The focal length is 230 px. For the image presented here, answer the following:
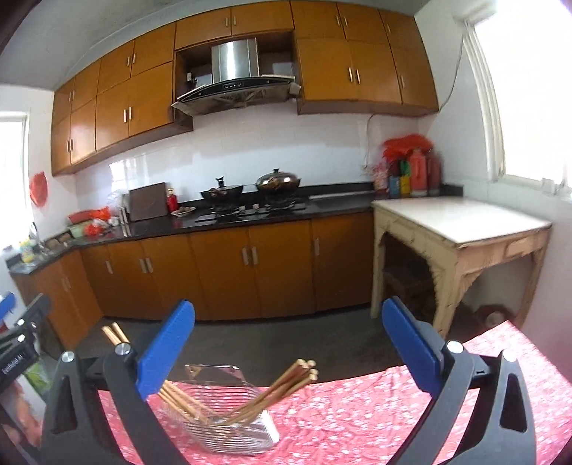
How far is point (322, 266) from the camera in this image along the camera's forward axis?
1421 mm

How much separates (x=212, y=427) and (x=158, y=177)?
1994mm

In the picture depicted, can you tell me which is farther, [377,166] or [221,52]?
[377,166]

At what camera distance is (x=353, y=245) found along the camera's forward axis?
1.39m

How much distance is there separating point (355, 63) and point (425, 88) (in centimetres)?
60.3

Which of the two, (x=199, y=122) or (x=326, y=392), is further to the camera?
(x=199, y=122)

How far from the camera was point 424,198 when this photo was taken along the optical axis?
127.9cm

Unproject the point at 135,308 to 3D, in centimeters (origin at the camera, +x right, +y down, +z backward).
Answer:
(-121.2, 60.2, -147.7)

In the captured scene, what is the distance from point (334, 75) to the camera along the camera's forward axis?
126.7 cm

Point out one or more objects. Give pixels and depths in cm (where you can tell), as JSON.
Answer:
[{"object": "wire metal basket", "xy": [230, 430]}, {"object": "red flowered cloth", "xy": [364, 422], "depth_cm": 27.5}, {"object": "worn cream side table", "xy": [461, 232], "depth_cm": 59.8}]

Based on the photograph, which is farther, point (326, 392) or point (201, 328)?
point (201, 328)

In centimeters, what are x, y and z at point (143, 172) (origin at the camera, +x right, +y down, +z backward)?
(-130.3, -55.6, -174.9)

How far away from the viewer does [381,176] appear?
172.5 cm

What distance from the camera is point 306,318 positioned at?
1547 millimetres

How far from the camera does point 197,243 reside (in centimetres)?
134.5

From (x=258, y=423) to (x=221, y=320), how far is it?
1441mm

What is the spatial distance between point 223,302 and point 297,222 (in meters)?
0.74

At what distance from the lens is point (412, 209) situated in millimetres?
1011
